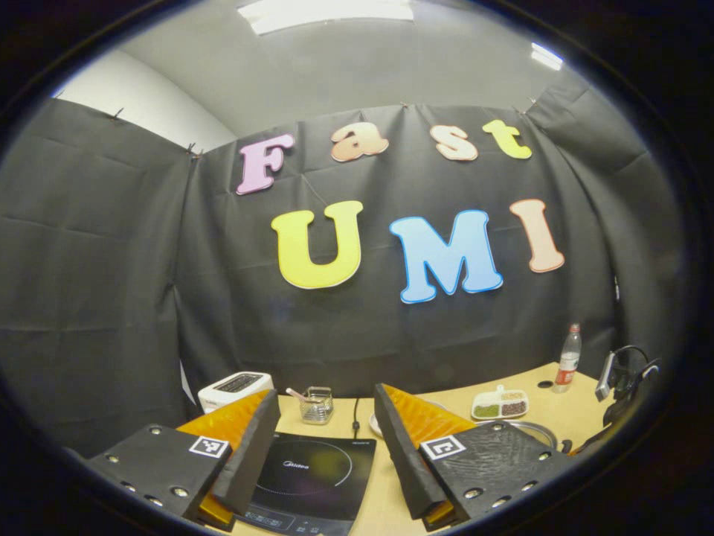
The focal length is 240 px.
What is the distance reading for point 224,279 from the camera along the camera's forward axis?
0.824m

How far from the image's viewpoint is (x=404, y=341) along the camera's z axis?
728 millimetres

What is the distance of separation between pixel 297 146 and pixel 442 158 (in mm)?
633

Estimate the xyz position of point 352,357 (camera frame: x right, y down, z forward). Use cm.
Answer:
(-0.8, 33.7, 74.0)

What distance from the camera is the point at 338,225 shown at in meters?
0.808

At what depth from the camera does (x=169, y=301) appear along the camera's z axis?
2.528ft

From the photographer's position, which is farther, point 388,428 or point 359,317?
point 359,317

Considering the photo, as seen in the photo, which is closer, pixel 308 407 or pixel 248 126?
pixel 308 407

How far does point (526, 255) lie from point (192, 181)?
1580 mm

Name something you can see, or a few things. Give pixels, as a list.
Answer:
- wooden table [552, 410]

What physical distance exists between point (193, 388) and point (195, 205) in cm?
98.7

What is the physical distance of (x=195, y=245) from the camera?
0.867 meters

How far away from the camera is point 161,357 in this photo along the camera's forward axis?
63.9 cm

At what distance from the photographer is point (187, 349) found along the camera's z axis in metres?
0.773

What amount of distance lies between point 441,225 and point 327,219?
39.9 cm

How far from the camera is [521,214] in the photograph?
73.1 cm

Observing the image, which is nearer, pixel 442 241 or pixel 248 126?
pixel 442 241

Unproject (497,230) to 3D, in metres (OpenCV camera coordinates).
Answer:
(0.507, -0.153, 0.740)
